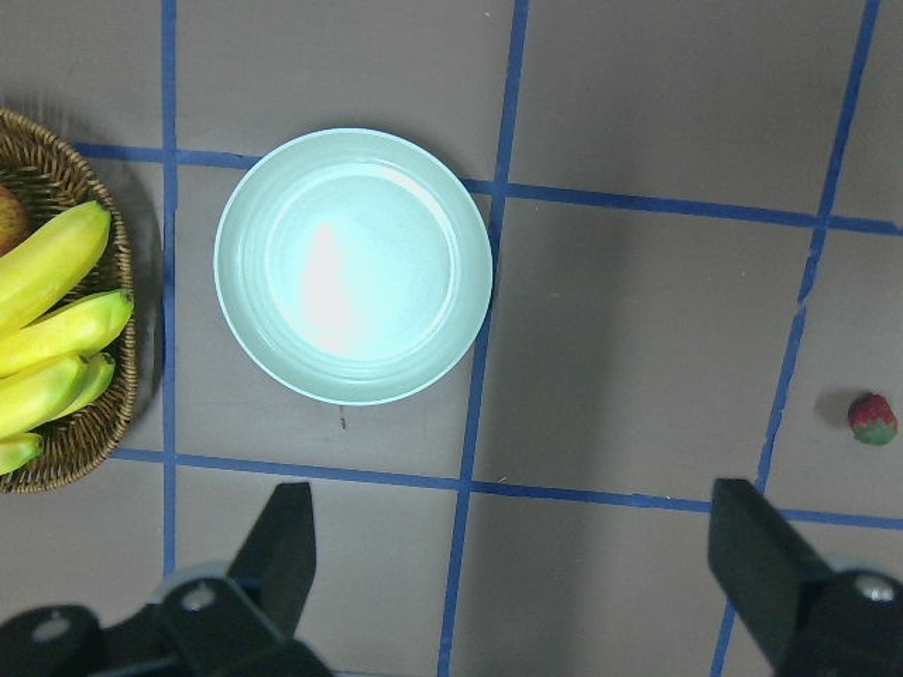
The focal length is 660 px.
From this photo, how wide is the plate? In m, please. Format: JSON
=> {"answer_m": 0.196}
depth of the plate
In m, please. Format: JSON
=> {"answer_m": 0.479}
